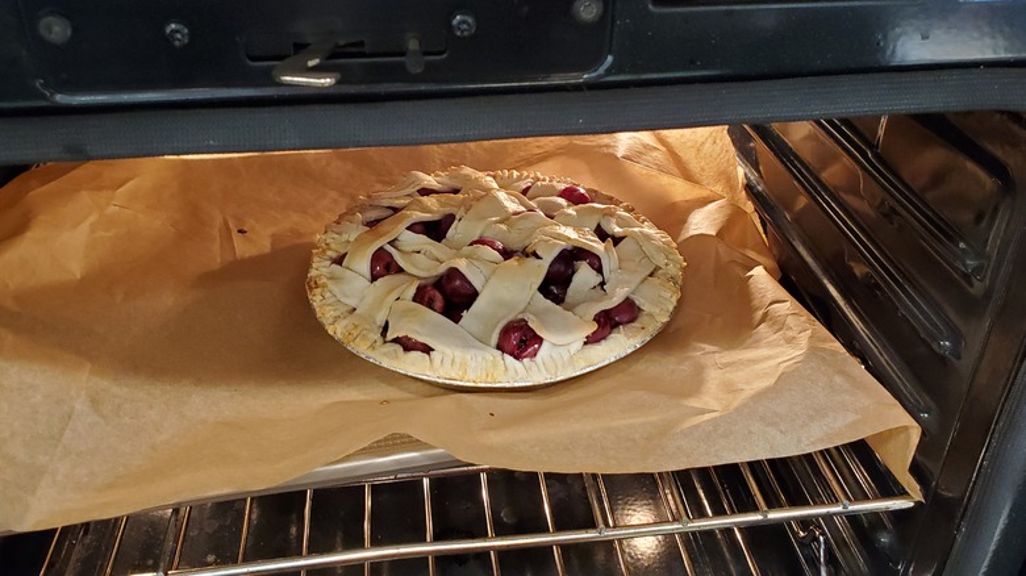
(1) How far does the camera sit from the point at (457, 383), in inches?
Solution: Depth: 28.6 in.
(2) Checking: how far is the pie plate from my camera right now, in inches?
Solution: It's about 28.6 in away.
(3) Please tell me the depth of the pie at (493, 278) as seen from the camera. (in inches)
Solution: About 30.6 in.
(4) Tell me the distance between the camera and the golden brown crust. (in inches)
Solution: It's about 28.9 in away.
